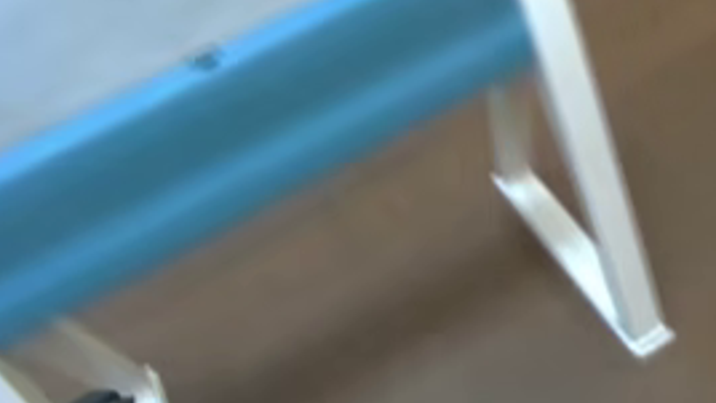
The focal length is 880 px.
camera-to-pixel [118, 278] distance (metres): 0.384
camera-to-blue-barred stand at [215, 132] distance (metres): 0.368
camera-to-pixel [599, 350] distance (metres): 0.525
